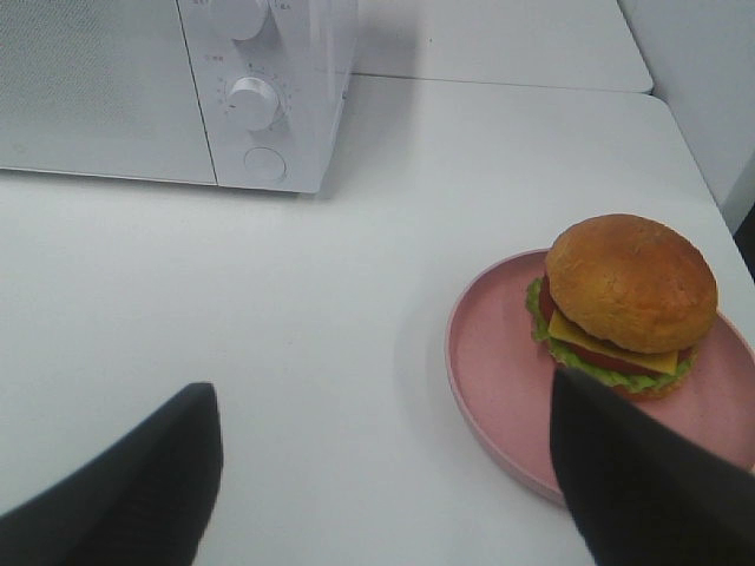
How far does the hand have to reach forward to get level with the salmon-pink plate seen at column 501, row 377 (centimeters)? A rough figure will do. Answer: About 26 cm.
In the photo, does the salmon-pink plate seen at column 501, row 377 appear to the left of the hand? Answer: No.
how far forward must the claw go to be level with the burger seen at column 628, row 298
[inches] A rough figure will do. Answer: About 9 in.
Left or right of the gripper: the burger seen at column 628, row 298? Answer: Right.
